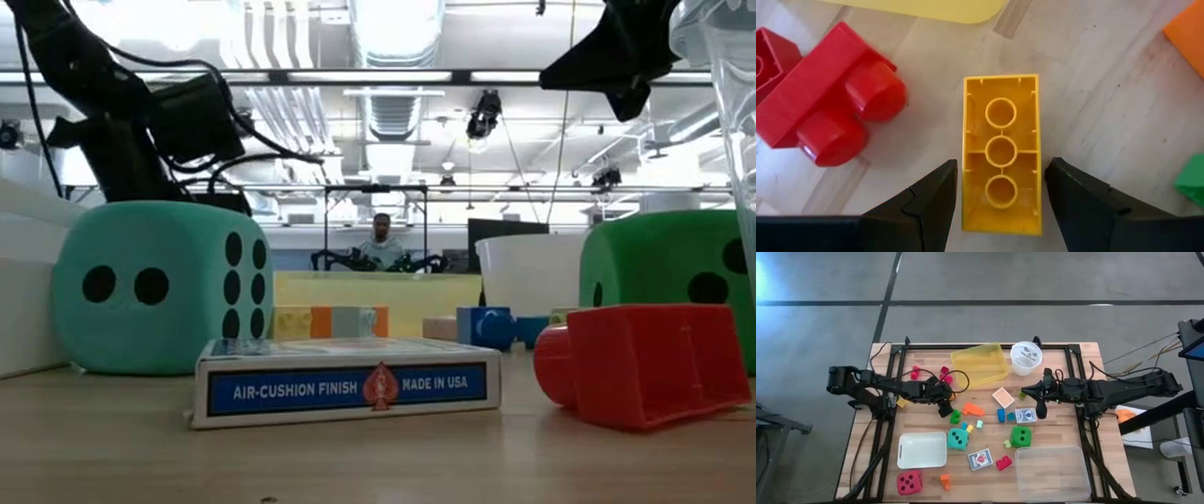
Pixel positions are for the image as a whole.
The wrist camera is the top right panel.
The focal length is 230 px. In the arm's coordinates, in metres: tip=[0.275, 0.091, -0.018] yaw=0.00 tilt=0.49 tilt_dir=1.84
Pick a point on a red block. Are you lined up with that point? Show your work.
Red block: at (829, 105)
Spot straight below the gripper: (1002, 167)
Error right in the image ≈ -0.076 m
Error up in the image ≈ 0.028 m
Image right, in the arm's axes = (cos(yaw), sin(yaw)) = (cos(0.00), sin(0.00)) = (1.000, 0.000)
Image up, in the arm's axes = (-sin(yaw), cos(yaw)) = (0.000, 1.000)
Move = error right · image right + error up · image up = -0.076 · (1.000, 0.000) + 0.028 · (0.000, 1.000) = (-0.076, 0.028) m
Goal = tip + move = (0.275, 0.091) + (-0.076, 0.028) = (0.199, 0.119) m
Length of the move = √((-0.076)² + 0.028²) = 0.081 m
Lined up (within 0.02 m)? 0.081 ≥ 0.02, so no
